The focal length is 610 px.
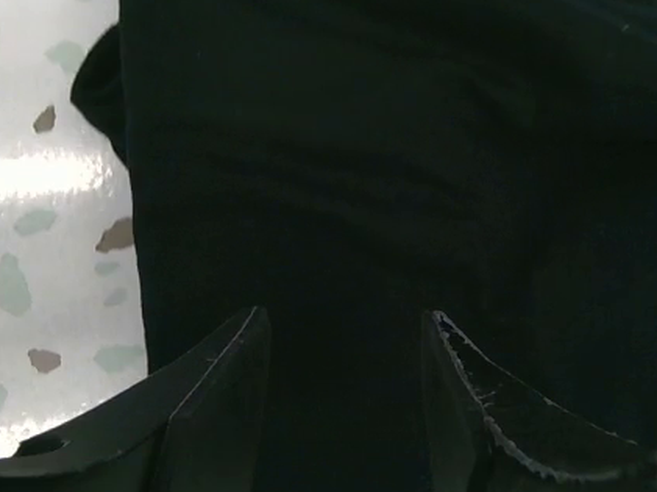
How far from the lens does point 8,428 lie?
228 mm

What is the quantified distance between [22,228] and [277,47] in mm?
112

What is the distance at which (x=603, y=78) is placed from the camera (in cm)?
19.2

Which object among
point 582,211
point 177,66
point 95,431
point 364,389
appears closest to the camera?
point 95,431

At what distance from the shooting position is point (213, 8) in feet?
0.591

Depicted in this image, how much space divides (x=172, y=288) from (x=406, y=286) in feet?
0.242

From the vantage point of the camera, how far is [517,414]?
8.3cm

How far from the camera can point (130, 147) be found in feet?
0.579

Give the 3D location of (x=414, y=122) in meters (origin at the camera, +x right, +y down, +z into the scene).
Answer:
(0.028, -0.040, 0.197)

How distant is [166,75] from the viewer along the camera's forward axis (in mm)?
176

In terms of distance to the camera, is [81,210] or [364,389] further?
[81,210]

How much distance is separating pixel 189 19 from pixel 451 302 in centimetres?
12.1

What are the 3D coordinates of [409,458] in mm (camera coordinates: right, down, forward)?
(27, 71, 204)

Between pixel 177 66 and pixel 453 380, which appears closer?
pixel 453 380

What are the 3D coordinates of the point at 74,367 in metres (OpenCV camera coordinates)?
(-0.092, 0.044, 0.229)

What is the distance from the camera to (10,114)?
217 mm

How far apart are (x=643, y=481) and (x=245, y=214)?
0.516 ft

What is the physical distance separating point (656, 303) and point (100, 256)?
0.206 meters

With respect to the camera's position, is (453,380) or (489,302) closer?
(453,380)

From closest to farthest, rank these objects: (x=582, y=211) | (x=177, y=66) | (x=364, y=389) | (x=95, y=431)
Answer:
1. (x=95, y=431)
2. (x=177, y=66)
3. (x=364, y=389)
4. (x=582, y=211)

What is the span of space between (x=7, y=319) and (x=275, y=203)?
11.1cm

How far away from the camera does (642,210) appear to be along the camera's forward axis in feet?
0.729

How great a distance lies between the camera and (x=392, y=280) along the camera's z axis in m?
0.200
